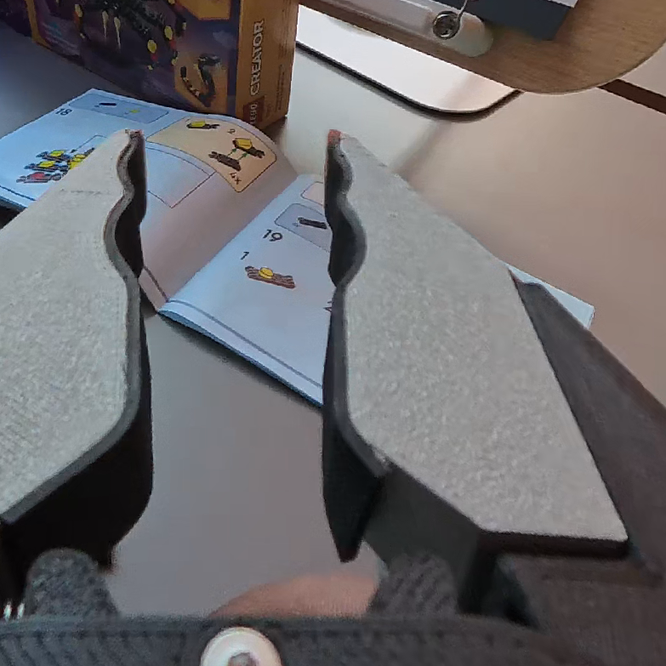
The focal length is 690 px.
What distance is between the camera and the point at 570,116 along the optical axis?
379 millimetres

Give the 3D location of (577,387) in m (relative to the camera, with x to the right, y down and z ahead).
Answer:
(0.027, 0.005, 0.085)

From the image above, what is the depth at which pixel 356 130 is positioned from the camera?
0.345 m

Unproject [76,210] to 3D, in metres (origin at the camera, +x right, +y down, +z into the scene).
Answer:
(-0.041, -0.019, 0.101)

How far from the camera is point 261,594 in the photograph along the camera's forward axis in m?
0.197

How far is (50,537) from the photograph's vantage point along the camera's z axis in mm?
68

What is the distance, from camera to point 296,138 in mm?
335

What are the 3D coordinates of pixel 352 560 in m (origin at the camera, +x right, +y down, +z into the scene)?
(0.003, 0.061, 0.209)

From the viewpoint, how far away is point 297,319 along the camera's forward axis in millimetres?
256

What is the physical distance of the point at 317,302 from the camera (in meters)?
0.263

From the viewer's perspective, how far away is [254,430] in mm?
227

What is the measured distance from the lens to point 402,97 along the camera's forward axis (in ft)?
1.208
